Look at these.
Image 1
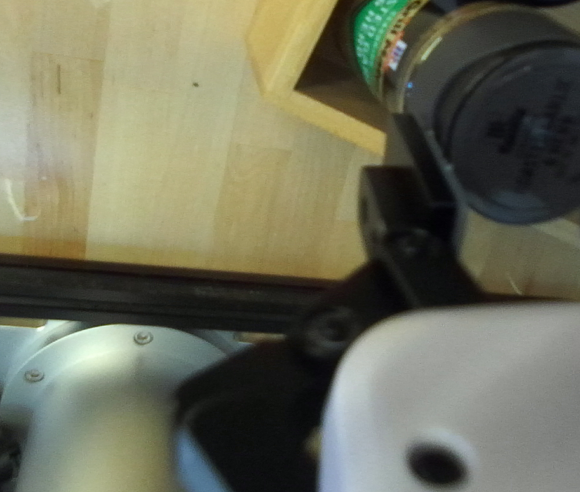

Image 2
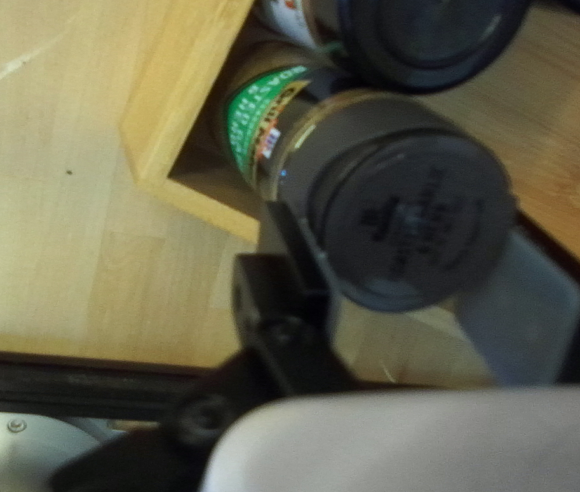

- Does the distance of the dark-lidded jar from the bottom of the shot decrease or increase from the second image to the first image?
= increase
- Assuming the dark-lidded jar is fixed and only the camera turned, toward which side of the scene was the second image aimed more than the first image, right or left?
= right
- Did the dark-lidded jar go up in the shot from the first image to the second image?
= no
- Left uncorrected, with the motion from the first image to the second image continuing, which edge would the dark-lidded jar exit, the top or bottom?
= bottom
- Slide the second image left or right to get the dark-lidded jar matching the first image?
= right
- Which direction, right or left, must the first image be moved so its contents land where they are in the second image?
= left
